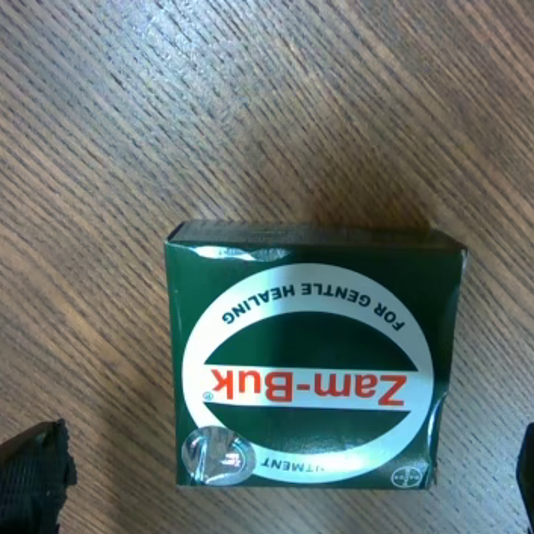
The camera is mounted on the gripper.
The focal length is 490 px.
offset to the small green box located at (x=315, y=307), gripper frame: 5 millimetres right; 18 millimetres up; 22 millimetres forward
